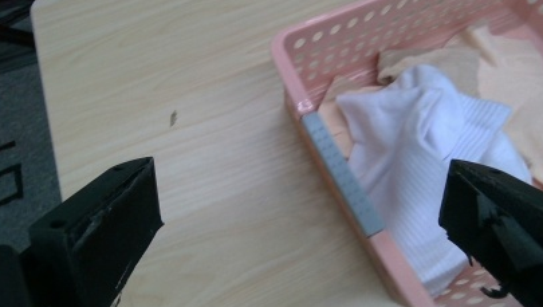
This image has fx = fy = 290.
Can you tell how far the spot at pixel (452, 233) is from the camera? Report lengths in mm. Around 84 millimetres.
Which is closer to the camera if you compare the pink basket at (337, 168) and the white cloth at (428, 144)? The pink basket is closer to the camera.
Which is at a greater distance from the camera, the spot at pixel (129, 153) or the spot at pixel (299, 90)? The spot at pixel (129, 153) is farther.
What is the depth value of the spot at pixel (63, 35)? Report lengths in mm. 314 millimetres, roughly.
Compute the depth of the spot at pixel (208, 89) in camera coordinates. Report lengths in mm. It's roughly 285 millimetres from the lens.
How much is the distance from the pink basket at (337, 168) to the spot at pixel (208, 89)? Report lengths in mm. Close to 170 millimetres.
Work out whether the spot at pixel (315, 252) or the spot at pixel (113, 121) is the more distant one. The spot at pixel (113, 121) is further.
